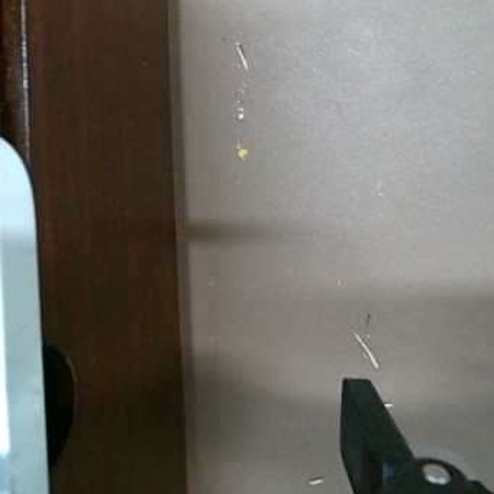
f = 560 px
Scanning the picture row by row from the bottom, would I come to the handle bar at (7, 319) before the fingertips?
no
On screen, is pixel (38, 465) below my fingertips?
yes
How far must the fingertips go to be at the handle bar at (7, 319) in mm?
roughly 66 mm
